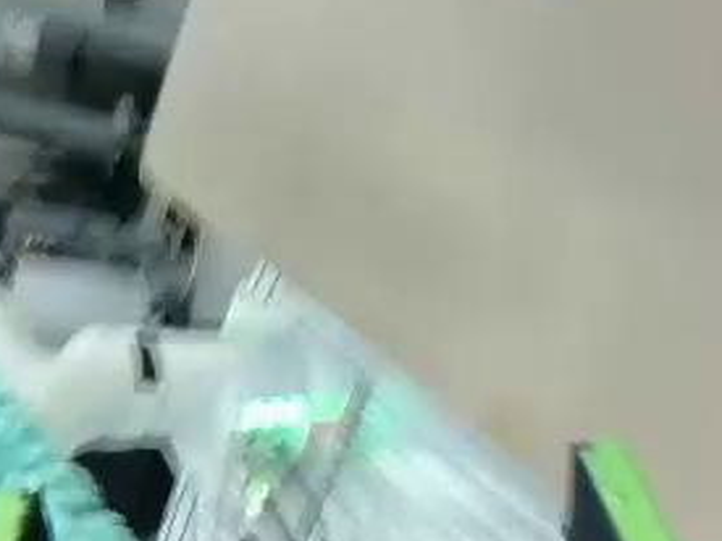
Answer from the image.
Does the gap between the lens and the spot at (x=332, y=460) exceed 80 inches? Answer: No.
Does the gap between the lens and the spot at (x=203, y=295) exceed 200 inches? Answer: No.
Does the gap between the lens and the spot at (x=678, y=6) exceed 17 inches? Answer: Yes.
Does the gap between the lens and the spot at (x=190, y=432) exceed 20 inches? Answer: Yes.
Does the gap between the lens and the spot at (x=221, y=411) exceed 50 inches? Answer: No.
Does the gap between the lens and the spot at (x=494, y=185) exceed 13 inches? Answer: Yes.
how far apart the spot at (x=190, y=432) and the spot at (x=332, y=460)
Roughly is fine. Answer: They're about 6 inches apart.
